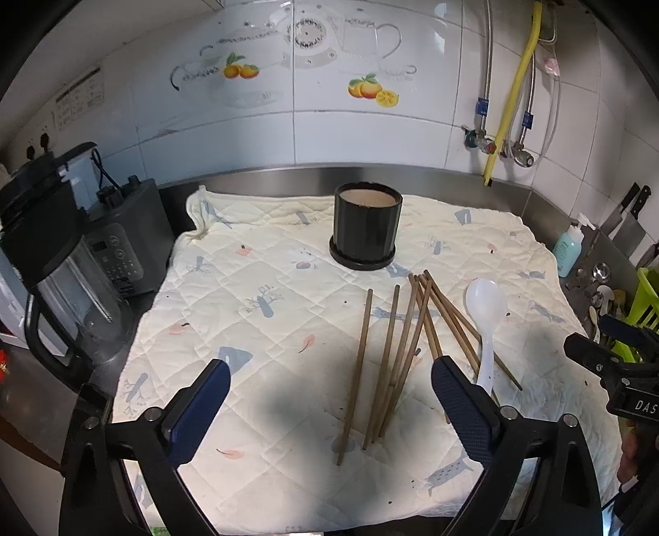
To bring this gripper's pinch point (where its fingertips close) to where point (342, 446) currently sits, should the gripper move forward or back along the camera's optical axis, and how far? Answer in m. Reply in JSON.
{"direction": "forward", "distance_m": 0.083}

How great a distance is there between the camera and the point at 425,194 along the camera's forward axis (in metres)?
0.508

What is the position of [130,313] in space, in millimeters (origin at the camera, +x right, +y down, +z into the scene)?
(-327, 45, 320)

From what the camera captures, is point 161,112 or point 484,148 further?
point 484,148

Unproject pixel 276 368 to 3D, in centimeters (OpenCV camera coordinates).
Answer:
(-6.1, 9.4, 27.6)

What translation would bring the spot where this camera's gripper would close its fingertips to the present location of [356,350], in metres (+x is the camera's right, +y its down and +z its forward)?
(0.031, 0.041, 0.166)

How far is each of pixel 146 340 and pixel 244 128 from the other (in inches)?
15.72

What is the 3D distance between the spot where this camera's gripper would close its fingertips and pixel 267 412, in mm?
159

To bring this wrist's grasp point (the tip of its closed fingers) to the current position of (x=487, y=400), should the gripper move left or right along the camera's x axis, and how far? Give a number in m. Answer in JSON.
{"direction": "right", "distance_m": 0.056}

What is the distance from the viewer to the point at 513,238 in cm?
48.3

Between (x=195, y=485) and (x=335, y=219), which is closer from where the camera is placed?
(x=195, y=485)

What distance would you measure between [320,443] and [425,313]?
0.701 ft

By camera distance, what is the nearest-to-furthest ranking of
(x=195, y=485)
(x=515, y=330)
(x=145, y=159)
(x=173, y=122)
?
(x=195, y=485) < (x=515, y=330) < (x=173, y=122) < (x=145, y=159)

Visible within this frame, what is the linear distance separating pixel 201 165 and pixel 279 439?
49.3 cm

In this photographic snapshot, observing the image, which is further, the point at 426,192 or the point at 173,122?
the point at 426,192

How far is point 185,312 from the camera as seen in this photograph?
1.068 ft

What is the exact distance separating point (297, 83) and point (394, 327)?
1.438 feet

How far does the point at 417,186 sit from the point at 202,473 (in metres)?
0.600

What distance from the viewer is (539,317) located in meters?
0.325

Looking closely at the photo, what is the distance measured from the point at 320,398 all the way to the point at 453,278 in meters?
0.294

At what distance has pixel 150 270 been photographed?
341 mm

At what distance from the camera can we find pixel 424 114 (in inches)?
15.82

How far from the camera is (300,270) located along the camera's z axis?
0.396m

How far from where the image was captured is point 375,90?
365 mm

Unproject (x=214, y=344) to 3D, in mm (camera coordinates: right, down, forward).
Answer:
(-147, 73, 292)

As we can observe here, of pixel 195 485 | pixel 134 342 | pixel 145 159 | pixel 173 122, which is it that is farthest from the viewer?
pixel 145 159

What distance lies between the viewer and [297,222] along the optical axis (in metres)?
0.493
